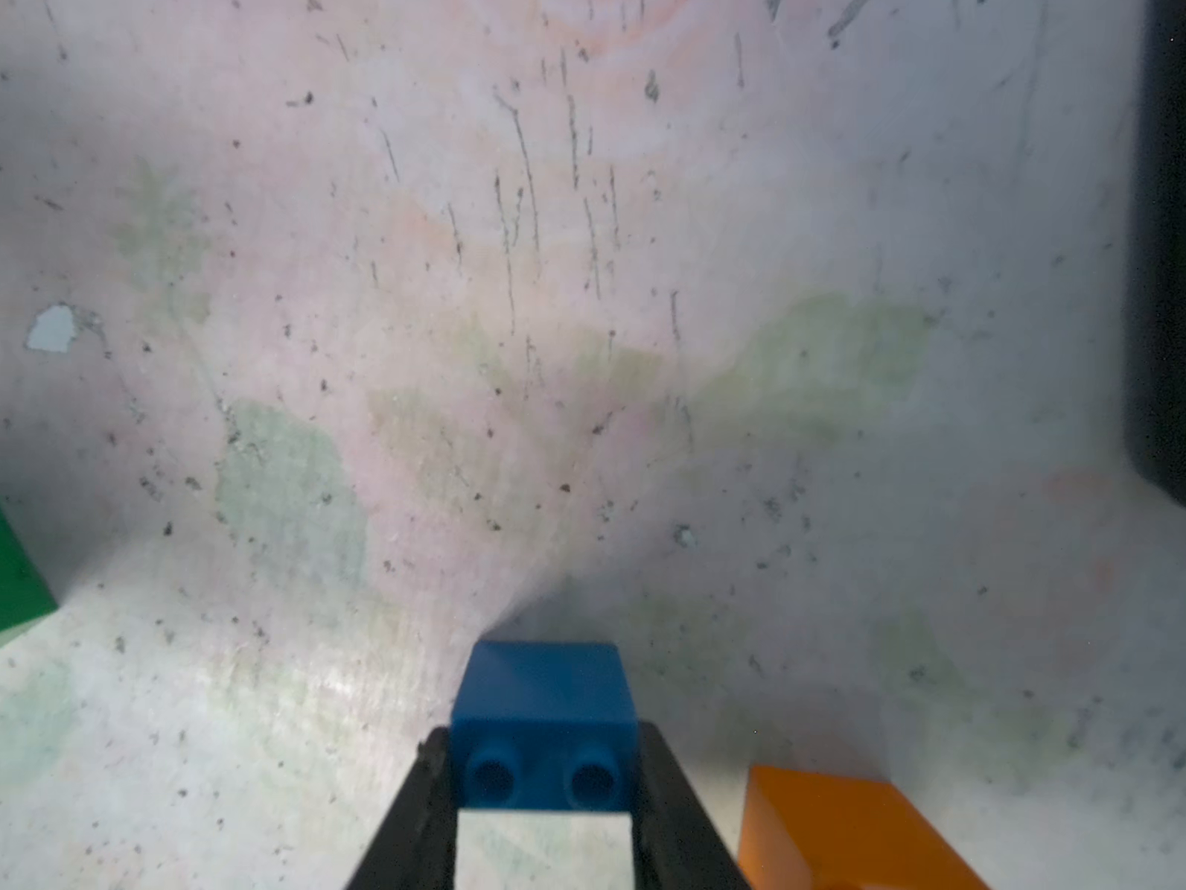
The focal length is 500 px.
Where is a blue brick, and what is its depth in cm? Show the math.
Location: (541, 720)
Endpoints: (451, 725), (637, 728)
Size in the image = √((637 - 451)² + (728 - 725)²) = 186 px
Real size ≈ 3.0 cm
Distance = focal length · real size / size in the image = 500 · 3.0 / 186 = 8.1 cm
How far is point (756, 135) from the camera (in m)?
0.107
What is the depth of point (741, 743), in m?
0.113
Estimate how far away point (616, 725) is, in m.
0.082
